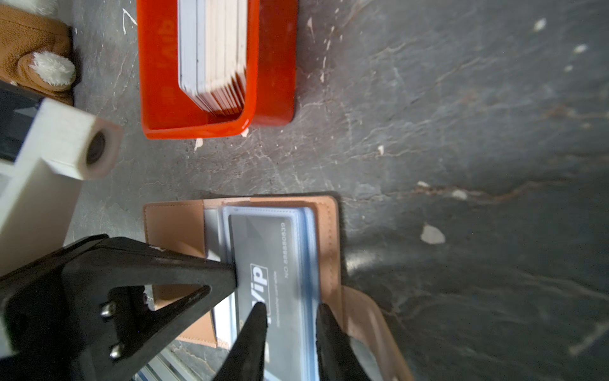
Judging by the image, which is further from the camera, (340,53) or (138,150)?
(138,150)

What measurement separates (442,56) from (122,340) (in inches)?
7.36

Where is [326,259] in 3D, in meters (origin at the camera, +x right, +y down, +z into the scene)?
(0.017, 0.032, 0.105)

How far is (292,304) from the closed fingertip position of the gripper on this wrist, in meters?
0.018

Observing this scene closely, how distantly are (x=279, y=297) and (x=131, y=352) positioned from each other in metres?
0.081

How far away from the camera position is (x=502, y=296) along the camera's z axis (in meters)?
0.072

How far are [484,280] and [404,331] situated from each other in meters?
0.037

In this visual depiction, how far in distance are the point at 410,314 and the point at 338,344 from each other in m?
0.040

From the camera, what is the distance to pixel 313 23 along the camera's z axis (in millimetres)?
105

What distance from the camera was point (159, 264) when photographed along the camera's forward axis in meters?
0.115

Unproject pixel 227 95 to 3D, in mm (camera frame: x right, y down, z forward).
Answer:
(-29, -41, 97)

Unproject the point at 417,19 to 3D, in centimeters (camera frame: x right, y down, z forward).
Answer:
(4.8, -6.1, 8.0)

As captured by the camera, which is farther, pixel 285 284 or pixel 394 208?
pixel 285 284

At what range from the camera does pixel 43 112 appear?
9.2 cm

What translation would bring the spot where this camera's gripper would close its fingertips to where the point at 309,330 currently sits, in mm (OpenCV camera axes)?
(10, 15, 13)

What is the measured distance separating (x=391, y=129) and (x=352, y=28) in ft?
0.151

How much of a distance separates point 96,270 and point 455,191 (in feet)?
0.515

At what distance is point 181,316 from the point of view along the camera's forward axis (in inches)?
4.77

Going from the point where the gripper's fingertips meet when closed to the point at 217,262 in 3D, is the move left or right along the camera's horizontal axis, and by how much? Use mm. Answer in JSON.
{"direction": "left", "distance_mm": 46}

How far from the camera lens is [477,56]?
0.235 ft

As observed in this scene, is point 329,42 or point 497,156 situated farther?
point 329,42

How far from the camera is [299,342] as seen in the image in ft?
0.362

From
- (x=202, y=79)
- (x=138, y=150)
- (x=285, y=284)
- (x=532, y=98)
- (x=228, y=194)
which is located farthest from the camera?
(x=138, y=150)

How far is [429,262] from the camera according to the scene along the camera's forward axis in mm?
83

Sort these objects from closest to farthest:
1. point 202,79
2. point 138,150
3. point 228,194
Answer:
point 202,79
point 228,194
point 138,150

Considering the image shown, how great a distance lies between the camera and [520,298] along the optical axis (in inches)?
2.75

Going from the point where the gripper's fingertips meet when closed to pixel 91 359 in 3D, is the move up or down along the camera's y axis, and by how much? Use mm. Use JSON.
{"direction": "down", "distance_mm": 24}
